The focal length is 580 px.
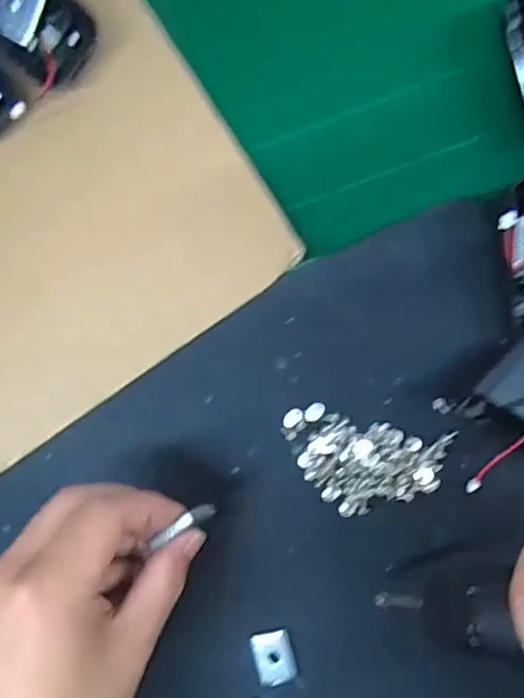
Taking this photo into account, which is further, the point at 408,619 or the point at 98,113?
the point at 98,113

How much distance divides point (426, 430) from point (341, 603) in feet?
0.331

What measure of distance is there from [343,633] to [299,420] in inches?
4.52

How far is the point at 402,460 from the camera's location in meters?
0.284

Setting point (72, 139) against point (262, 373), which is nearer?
point (262, 373)

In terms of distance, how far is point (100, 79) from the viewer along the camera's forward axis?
334mm

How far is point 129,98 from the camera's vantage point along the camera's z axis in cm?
33.9

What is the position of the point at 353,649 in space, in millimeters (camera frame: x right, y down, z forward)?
(48, 158, 284)

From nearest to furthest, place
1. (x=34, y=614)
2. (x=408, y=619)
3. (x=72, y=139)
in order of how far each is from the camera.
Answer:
1. (x=34, y=614)
2. (x=408, y=619)
3. (x=72, y=139)

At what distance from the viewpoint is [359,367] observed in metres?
0.295

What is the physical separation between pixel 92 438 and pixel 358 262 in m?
0.165

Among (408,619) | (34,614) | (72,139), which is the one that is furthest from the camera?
(72,139)

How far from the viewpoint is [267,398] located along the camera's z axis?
0.984ft

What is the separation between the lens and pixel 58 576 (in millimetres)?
211

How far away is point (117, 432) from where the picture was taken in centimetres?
30.3

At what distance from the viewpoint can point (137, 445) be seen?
30.1 cm

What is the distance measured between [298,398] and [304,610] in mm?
113

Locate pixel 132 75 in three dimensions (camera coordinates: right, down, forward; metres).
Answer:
(-0.069, -0.142, 0.336)

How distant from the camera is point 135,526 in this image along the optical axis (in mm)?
236

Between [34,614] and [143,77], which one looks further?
[143,77]

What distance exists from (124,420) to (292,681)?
0.543ft

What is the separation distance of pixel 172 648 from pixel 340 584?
0.324ft

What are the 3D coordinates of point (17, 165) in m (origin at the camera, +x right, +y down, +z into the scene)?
(-0.130, -0.095, 0.330)
